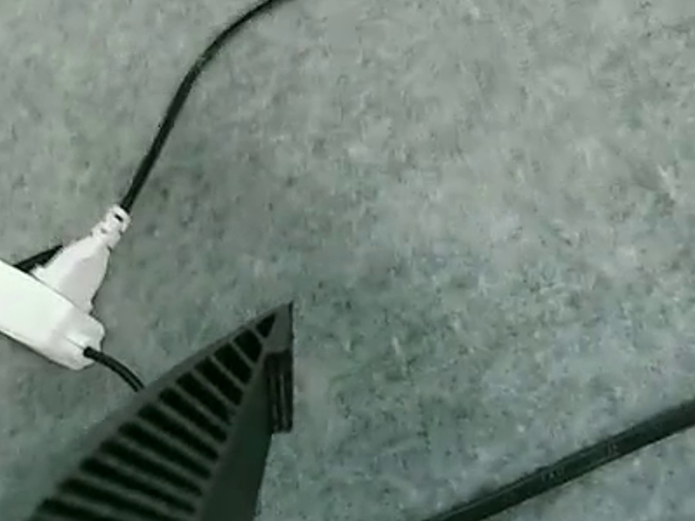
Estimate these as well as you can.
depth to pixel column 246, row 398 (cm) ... 11.2
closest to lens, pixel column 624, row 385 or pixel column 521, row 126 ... pixel column 624, row 385
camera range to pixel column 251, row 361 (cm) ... 11.9
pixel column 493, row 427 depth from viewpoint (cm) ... 22.5
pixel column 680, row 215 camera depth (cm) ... 23.1
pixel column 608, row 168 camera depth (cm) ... 24.4
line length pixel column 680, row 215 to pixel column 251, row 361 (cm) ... 16.0
